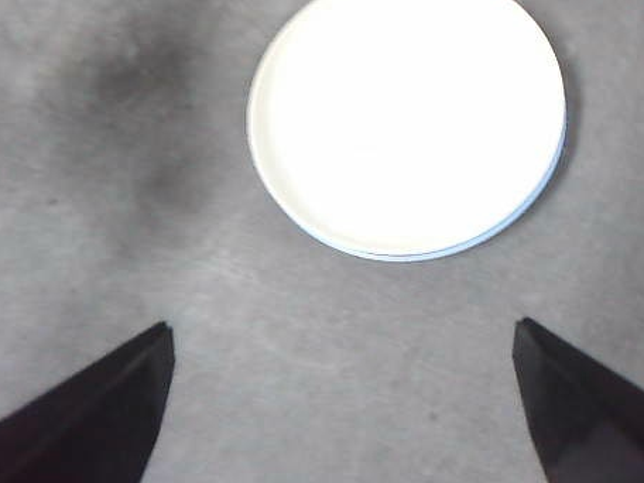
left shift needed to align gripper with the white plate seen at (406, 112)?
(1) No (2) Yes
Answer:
1
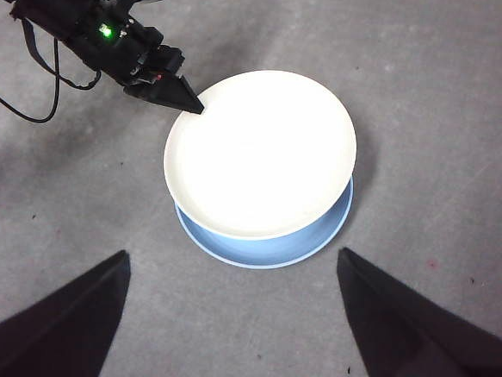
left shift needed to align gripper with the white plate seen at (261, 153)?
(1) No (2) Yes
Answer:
1
